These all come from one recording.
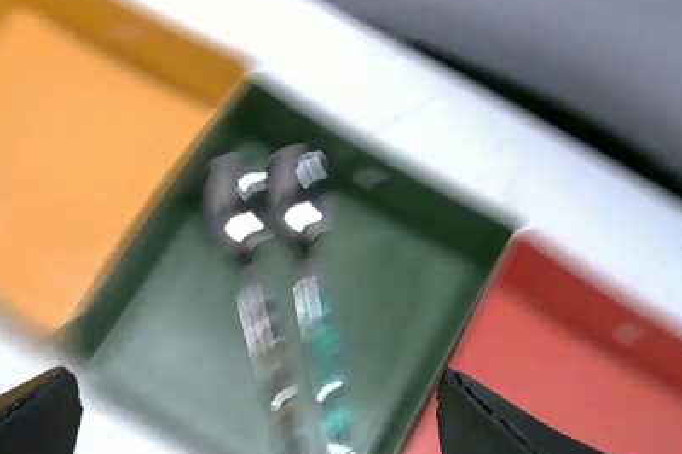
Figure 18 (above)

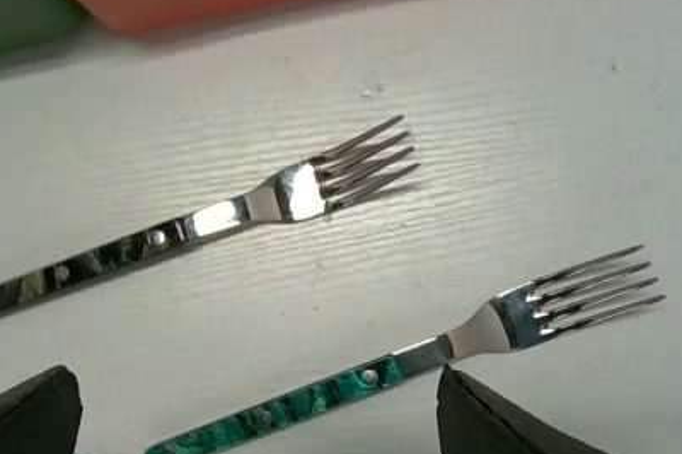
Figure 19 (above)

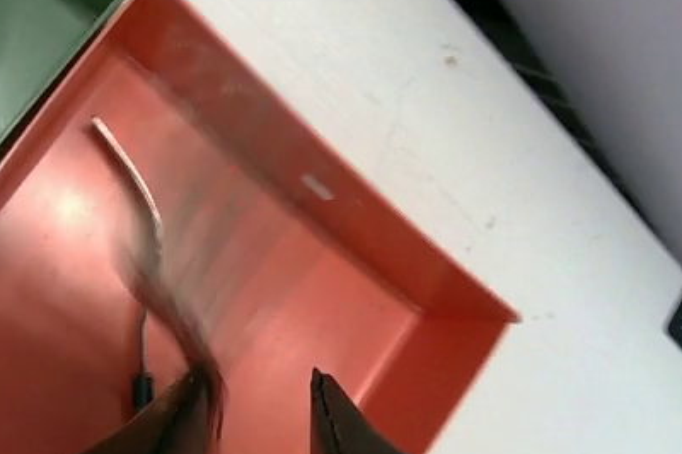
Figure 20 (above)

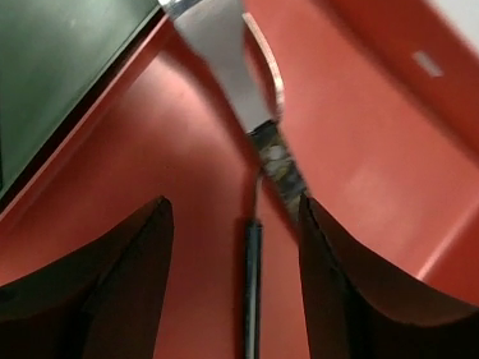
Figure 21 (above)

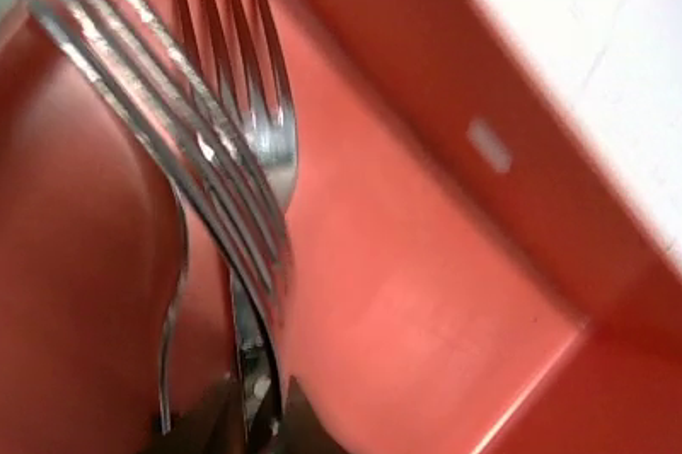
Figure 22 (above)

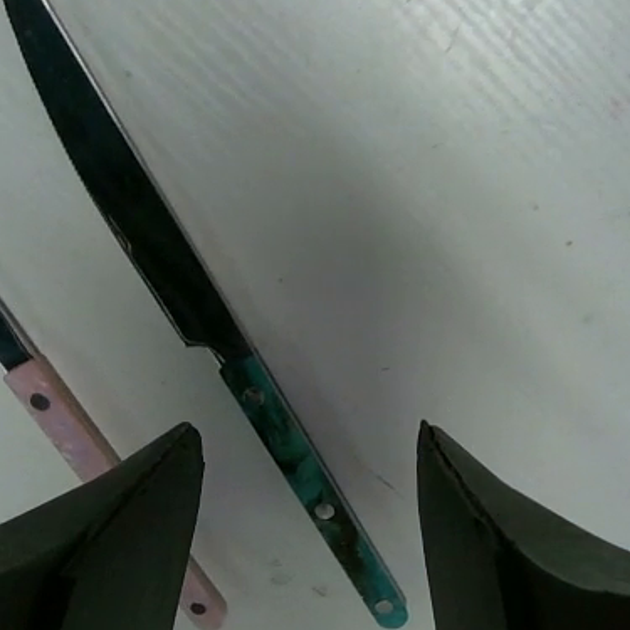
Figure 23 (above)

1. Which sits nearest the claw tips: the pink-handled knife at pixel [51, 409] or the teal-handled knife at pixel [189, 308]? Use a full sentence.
If you compare the pink-handled knife at pixel [51, 409] and the teal-handled knife at pixel [189, 308], the one nearest the gripper jaws is the teal-handled knife.
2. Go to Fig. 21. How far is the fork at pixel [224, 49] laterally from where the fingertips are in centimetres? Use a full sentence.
The side-to-side move that centers the gripper on the fork at pixel [224, 49] is 0.5 cm left.
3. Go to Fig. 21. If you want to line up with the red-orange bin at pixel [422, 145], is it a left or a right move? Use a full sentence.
To center on the red-orange bin at pixel [422, 145], the arm must translate right.
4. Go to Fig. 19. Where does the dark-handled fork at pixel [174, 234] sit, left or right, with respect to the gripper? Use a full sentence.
The dark-handled fork at pixel [174, 234] lies to the gripper's left.
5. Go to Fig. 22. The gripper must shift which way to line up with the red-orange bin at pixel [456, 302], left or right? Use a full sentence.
With the gripper as reference, the red-orange bin at pixel [456, 302] sits to the right.
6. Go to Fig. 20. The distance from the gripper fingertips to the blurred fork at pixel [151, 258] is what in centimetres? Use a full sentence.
The blurred fork at pixel [151, 258] sits 13.4 cm from the gripper's fingertips.
